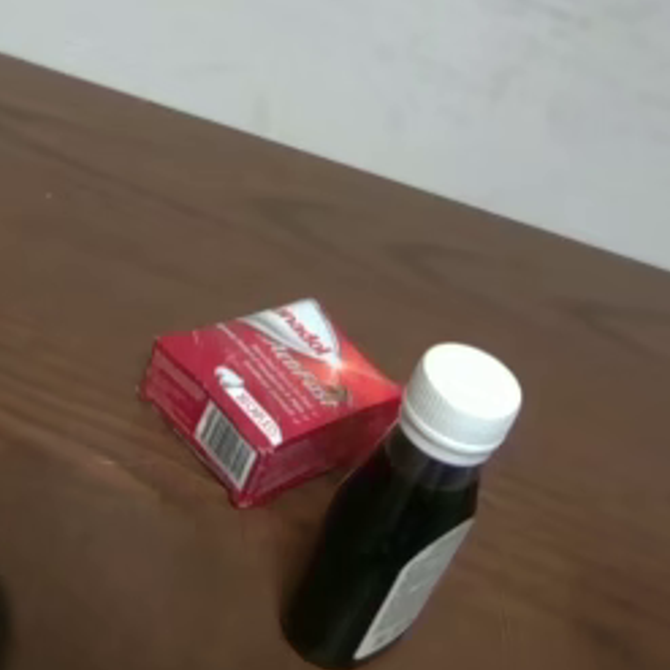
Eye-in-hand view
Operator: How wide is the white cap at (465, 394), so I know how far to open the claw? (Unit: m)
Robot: 0.030 m
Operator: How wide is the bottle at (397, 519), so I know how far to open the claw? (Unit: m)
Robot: 0.039 m
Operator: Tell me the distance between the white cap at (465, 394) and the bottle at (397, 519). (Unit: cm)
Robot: 4.4 cm
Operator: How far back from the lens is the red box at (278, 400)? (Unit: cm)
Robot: 33.3 cm
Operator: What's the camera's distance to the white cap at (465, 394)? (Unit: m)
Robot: 0.243 m
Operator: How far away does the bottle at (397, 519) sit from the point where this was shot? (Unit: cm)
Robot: 25.6 cm
